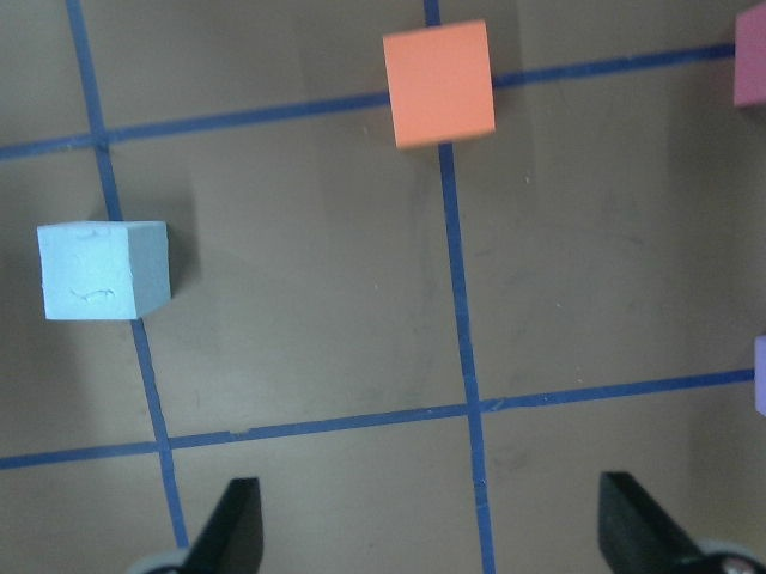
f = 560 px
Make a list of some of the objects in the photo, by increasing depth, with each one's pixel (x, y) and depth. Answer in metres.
- orange cube: [439, 84]; 0.320 m
- light blue cube: [92, 270]; 0.347 m

